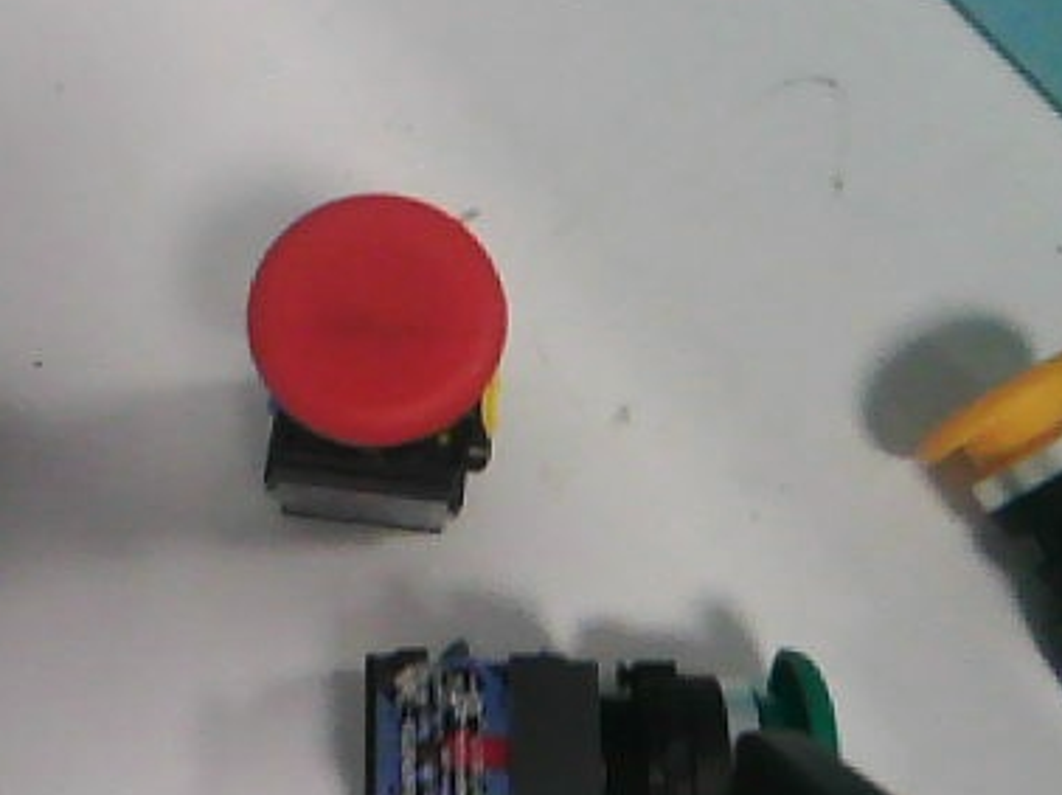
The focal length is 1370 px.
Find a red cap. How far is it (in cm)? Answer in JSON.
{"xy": [377, 299], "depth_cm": 20.4}
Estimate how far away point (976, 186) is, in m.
0.28
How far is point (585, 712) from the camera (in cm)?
23.0
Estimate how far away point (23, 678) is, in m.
0.26
